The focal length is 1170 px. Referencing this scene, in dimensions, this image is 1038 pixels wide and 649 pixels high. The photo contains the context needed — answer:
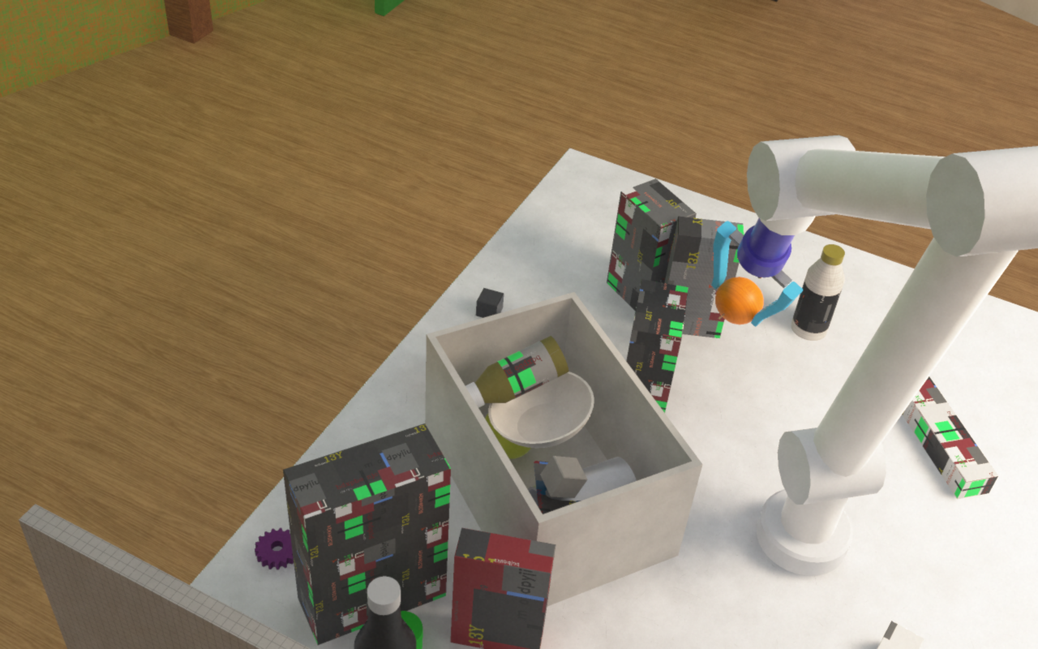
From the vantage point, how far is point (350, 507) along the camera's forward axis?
3.747 ft

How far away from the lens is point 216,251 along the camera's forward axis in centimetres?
286.1

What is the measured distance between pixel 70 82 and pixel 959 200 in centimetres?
296.3

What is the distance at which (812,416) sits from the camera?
1572mm

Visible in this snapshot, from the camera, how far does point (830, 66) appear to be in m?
3.683

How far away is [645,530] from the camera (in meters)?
1.318

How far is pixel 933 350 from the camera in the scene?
108.3 cm

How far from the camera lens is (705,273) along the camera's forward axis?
5.215ft

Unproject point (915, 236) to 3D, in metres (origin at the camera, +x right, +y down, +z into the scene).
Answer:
(1.043, -0.231, 3.084)

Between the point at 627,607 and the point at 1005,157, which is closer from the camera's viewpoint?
the point at 1005,157

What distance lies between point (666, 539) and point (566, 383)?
222mm

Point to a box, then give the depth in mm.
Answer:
(368,527), 1178 mm

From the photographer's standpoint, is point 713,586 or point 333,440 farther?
point 333,440

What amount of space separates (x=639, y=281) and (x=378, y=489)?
2.092ft

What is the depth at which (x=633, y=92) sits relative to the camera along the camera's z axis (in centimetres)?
350.1

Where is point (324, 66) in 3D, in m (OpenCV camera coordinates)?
(-0.578, -0.769, 3.494)

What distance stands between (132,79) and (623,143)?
1.420 m

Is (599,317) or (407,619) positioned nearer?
(407,619)
